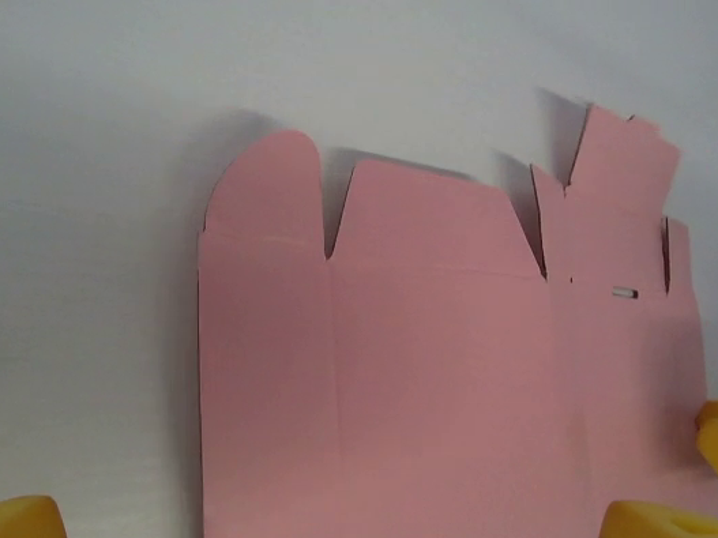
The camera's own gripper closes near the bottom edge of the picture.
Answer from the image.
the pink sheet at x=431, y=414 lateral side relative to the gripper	Right
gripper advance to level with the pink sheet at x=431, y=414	0.093 metres
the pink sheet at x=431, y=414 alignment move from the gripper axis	Right by 0.033 metres; down by 0.043 metres
